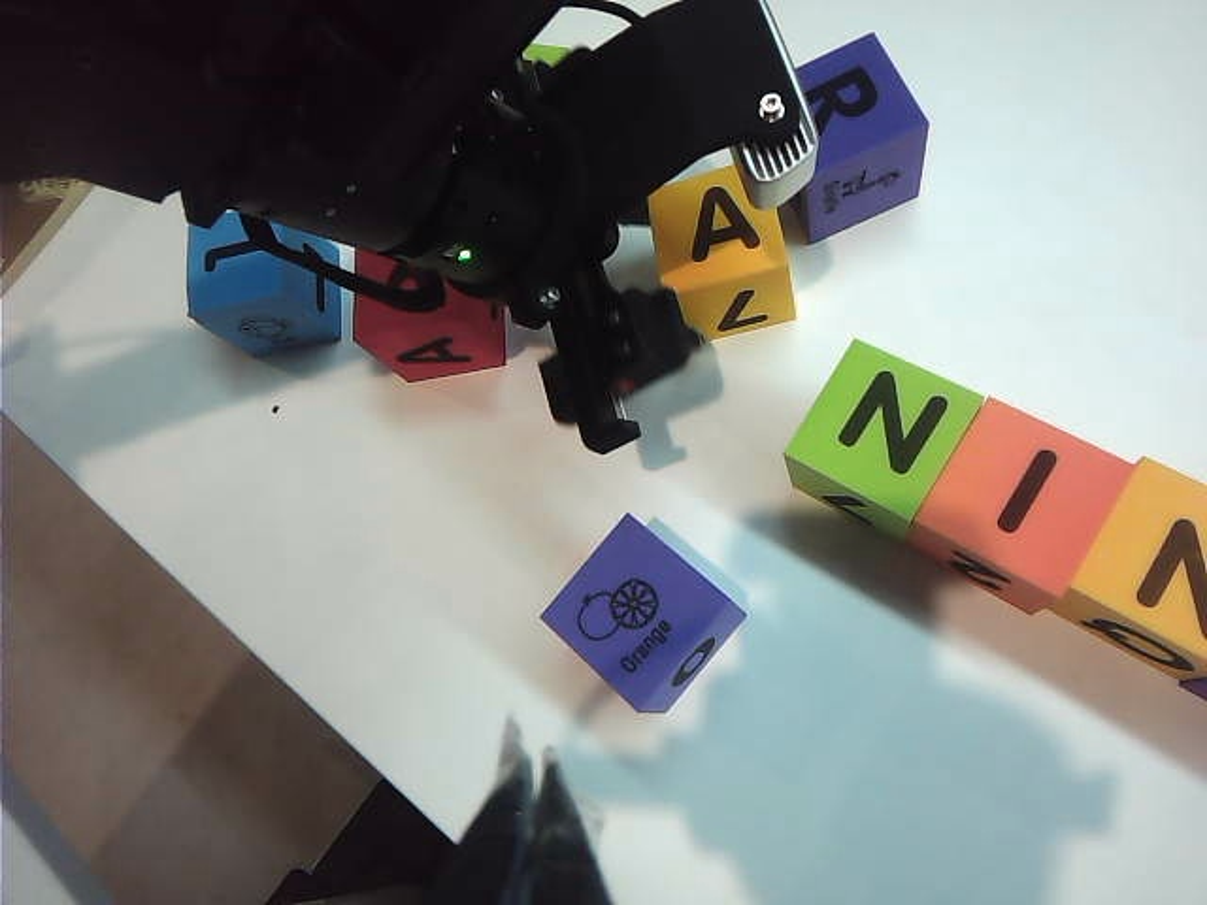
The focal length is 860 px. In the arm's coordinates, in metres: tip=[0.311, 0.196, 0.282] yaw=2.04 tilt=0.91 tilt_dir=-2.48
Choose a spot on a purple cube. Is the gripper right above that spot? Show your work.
Purple cube: pixel (638, 613)
Where the gripper would land: (760, 766)
Error right in the image ≈ -0.038 m
Error up in the image ≈ 0.052 m
Image right, in the arm's axes = (cos(yaw), sin(yaw)) = (cos(2.04), sin(2.04)) = (-0.452, 0.892)
Image up, in the arm's axes = (-sin(yaw), cos(yaw)) = (-0.892, -0.452)
Move = error right × image right + error up × image up = -0.038 × (-0.452, 0.892) + 0.052 × (-0.892, -0.452) = (-0.029, -0.057) m
New position = tip + move = (0.311, 0.196) + (-0.029, -0.057) = (0.282, 0.139) m
Distance to move = √((-0.029)² + (-0.057)²) = 0.064 m
Lined up (within 0.02 m)? 0.064 ≥ 0.02, so no
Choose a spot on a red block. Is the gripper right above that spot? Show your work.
Red block: pixel (459, 338)
Where the gripper would land: (760, 766)
Error right in the image ≈ -0.124 m
Error up in the image ≈ 0.178 m
Image right, in the arm's axes = (cos(yaw), sin(yaw)) = (cos(2.04), sin(2.04)) = (-0.452, 0.892)
Image up, in the arm's axes = (-sin(yaw), cos(yaw)) = (-0.892, -0.452)
Move = error right × image right + error up × image up = -0.124 × (-0.452, 0.892) + 0.178 × (-0.892, -0.452) = (-0.103, -0.191) m
New position = tip + move = (0.311, 0.196) + (-0.103, -0.191) = (0.208, 0.005) m
Distance to move = √((-0.103)² + (-0.191)²) = 0.217 m
Lined up (within 0.02 m)? 0.217 ≥ 0.02, so no
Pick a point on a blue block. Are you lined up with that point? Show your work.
Blue block: pixel (253, 300)
Where the gripper would land: (760, 766)
Error right in the image ≈ -0.223 m
Error up in the image ≈ 0.201 m
Image right, in the arm's axes = (cos(yaw), sin(yaw)) = (cos(2.04), sin(2.04)) = (-0.452, 0.892)
Image up, in the arm's axes = (-sin(yaw), cos(yaw)) = (-0.892, -0.452)
Move = error right × image right + error up × image up = -0.223 × (-0.452, 0.892) + 0.201 × (-0.892, -0.452) = (-0.078, -0.290) m
New position = tip + move = (0.311, 0.196) + (-0.078, -0.290) = (0.233, -0.094) m
Distance to move = √((-0.078)² + (-0.290)²) = 0.300 m
Lined up (within 0.02 m)? 0.300 ≥ 0.02, so no
